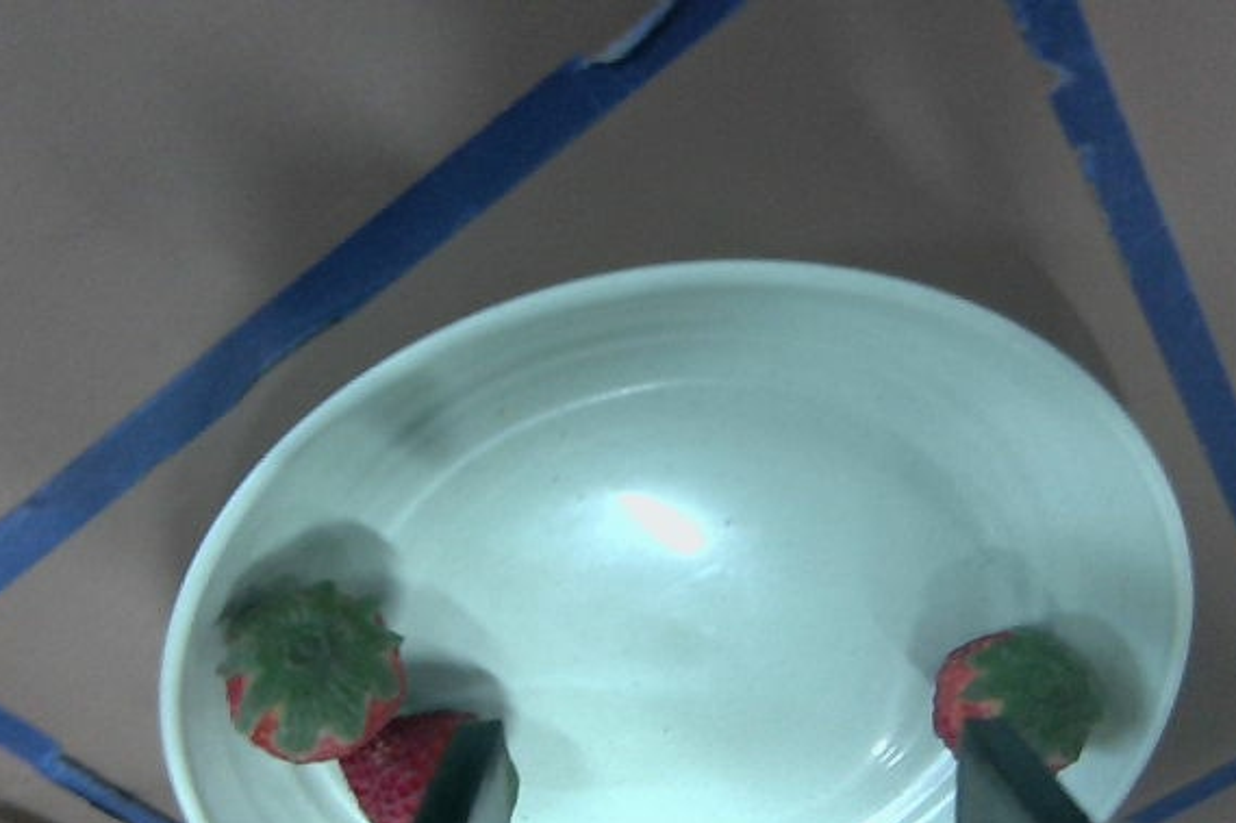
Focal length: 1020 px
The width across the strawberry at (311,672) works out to 3.1 centimetres.
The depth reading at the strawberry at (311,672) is 18.1 centimetres.
